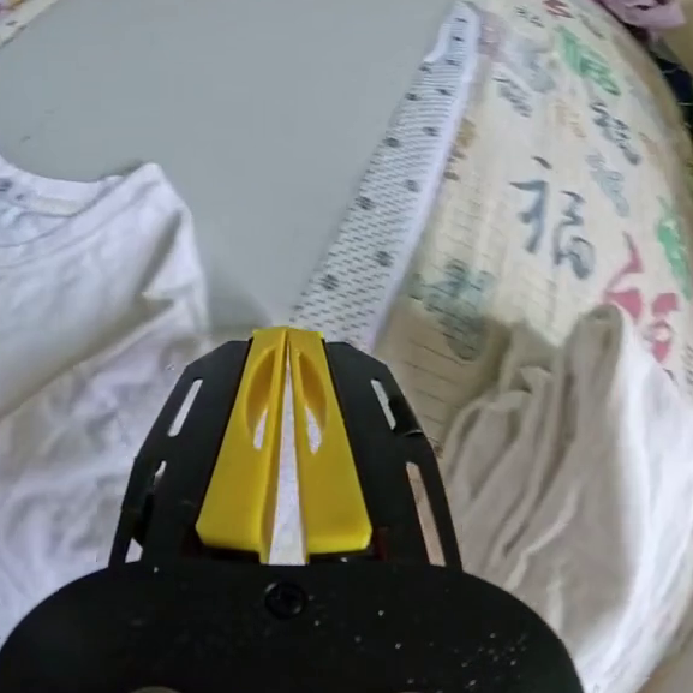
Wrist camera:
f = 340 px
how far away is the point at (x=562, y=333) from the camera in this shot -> Roughly 26.0 cm from the viewpoint.
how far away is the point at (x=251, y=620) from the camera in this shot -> Roughly 4.1 cm from the viewpoint.
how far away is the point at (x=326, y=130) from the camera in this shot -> Roughly 22.1 cm from the viewpoint.
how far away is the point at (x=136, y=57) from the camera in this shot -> Roughly 18.8 cm from the viewpoint.
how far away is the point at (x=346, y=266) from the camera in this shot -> Roughly 21.3 cm from the viewpoint.
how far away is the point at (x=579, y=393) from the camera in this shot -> Roughly 16.9 cm from the viewpoint.
